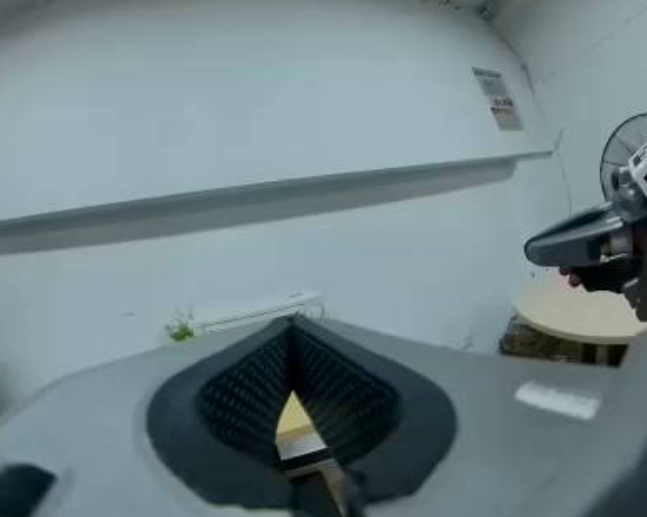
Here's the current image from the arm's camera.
Compute the depth of pixel column 190, row 242 in camera coordinates. In centimetres, please. -> Depth: 108.4 centimetres.
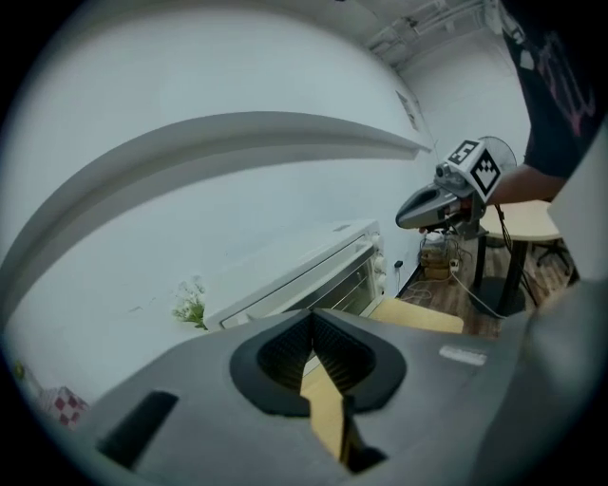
Compute the depth of pixel column 241, row 179 in camera coordinates. In centimetres, please. -> Depth: 52.2 centimetres.
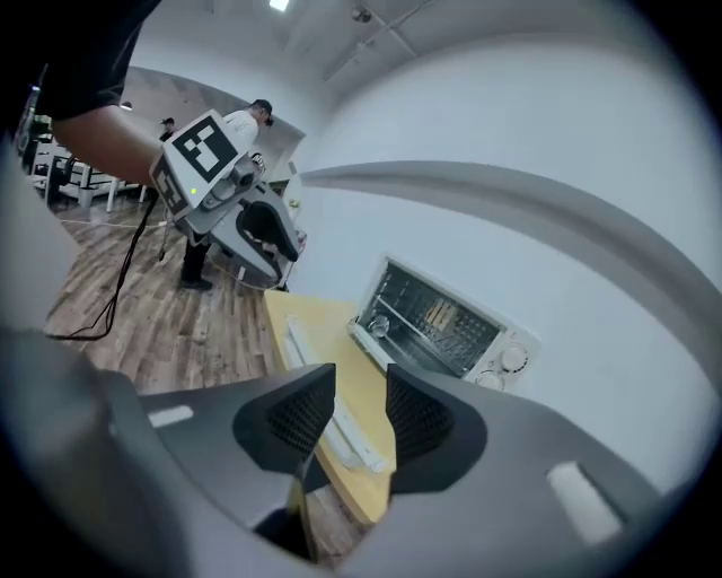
Compute the depth of pixel column 302, row 235 in camera coordinates. In centimetres, please. -> Depth: 189.5 centimetres.
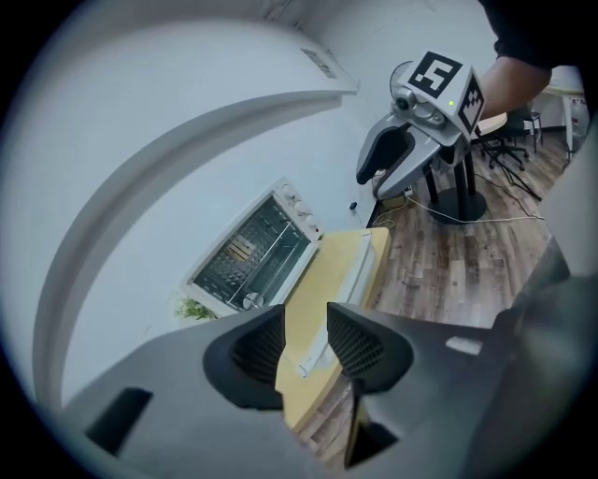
Compute the depth of pixel column 220, row 248 in camera coordinates. In centimetres, please. -> Depth: 31.9 centimetres.
